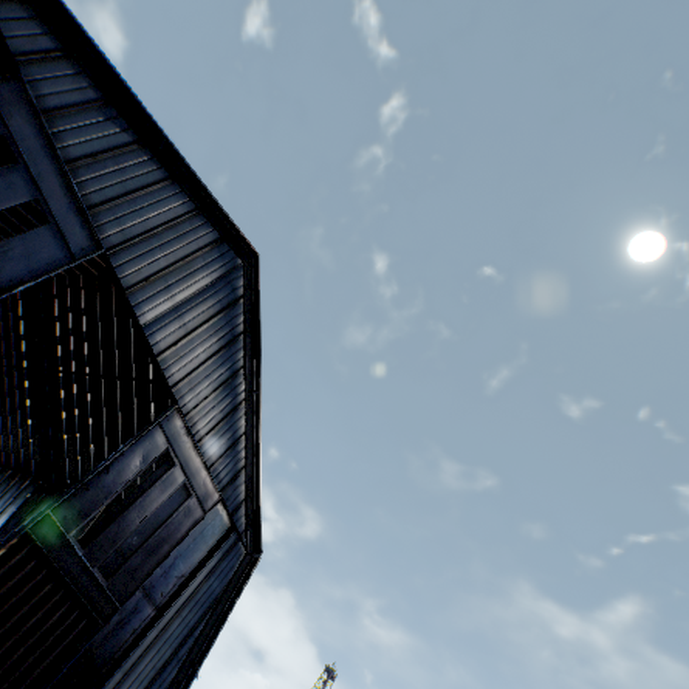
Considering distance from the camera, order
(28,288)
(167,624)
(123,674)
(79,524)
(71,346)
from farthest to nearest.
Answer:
(28,288)
(71,346)
(167,624)
(123,674)
(79,524)

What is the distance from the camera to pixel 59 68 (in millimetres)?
13987

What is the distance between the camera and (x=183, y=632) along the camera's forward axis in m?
17.6

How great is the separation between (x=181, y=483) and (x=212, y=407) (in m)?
3.16

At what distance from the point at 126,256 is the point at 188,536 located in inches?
409

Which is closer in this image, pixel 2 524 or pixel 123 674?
pixel 123 674

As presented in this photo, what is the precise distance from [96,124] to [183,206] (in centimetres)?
362

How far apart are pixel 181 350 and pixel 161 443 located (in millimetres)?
3417

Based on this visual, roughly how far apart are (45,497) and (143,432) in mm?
19230

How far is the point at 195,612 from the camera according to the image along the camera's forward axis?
18.1 metres

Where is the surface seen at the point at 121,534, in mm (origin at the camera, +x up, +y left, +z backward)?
(-6303, 7512, -15158)

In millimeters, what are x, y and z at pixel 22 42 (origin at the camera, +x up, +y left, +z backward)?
(7710, 8475, -13153)

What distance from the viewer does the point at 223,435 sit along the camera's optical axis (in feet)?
63.8

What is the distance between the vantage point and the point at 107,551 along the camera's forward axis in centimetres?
1471

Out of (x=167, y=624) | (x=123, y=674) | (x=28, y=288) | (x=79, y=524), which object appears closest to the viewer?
(x=79, y=524)

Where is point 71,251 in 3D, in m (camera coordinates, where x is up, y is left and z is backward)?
(2.59, 7.91, -13.90)

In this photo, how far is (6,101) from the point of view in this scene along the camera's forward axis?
12.6 meters

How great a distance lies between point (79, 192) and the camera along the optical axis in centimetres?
1440

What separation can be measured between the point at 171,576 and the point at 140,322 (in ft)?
30.8

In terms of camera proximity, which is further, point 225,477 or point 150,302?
point 225,477

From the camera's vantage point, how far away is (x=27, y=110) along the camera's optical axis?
13.0m

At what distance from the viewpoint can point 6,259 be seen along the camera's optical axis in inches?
491
